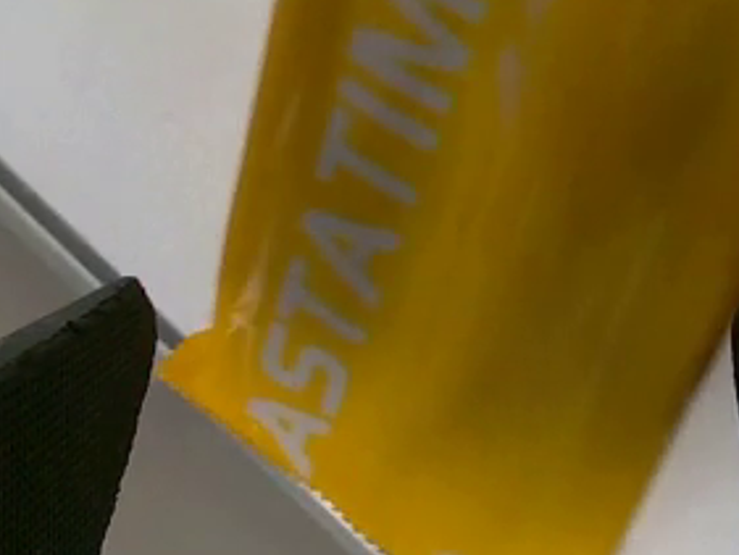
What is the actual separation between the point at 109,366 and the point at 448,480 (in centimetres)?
5.7

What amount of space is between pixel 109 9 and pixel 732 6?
0.395 feet

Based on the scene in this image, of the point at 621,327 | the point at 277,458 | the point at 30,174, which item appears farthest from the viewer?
the point at 30,174

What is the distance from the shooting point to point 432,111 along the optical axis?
131mm

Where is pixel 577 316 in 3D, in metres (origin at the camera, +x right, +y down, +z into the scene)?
(0.028, 0.005, 0.138)

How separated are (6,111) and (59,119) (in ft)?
0.05

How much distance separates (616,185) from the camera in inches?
4.90

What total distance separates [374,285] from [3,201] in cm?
13.6

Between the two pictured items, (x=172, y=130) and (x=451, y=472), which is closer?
(x=451, y=472)

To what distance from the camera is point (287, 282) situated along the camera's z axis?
0.536 feet

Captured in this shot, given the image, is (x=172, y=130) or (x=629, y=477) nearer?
(x=629, y=477)

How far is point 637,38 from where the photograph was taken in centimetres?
11.3

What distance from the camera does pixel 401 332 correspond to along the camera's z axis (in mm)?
155

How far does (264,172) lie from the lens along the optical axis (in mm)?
154

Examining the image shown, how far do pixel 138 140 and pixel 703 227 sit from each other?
0.386ft

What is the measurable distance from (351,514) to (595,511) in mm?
44

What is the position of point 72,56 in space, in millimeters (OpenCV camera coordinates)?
(-57, -43, 202)

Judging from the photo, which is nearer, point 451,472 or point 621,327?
point 621,327

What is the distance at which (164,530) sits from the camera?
279mm

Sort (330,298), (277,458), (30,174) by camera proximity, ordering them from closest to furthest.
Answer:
(330,298) < (277,458) < (30,174)

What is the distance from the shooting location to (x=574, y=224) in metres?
0.13

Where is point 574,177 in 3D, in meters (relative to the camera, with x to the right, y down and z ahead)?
(0.025, -0.012, 0.125)

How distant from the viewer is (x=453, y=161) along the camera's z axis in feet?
0.44
